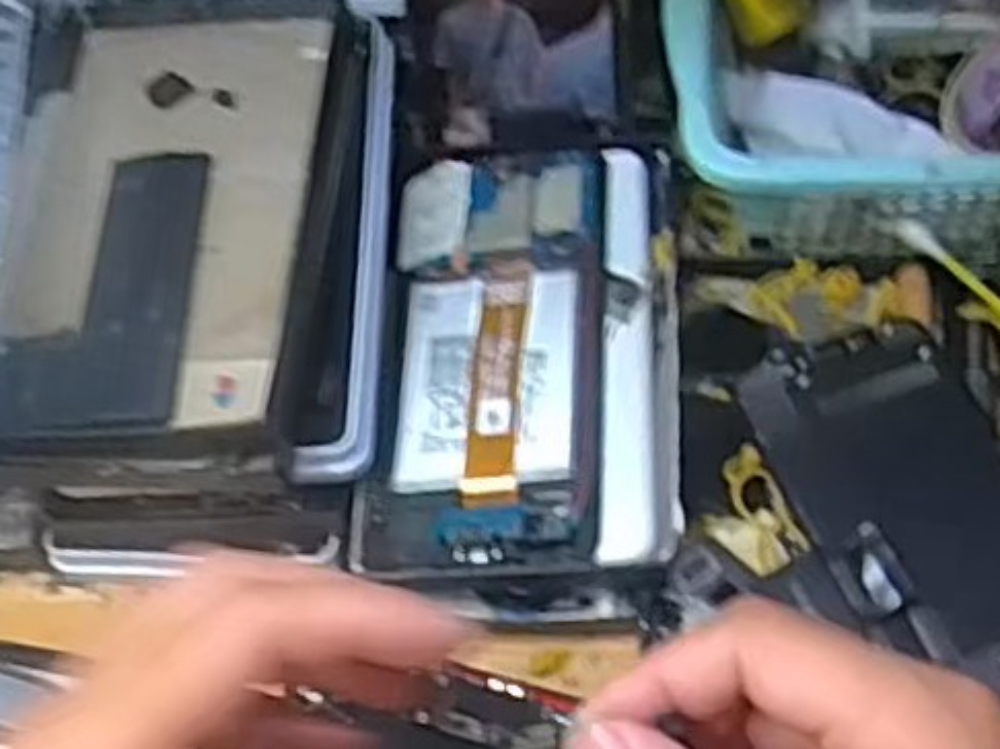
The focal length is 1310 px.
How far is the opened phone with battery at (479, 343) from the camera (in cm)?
43.5
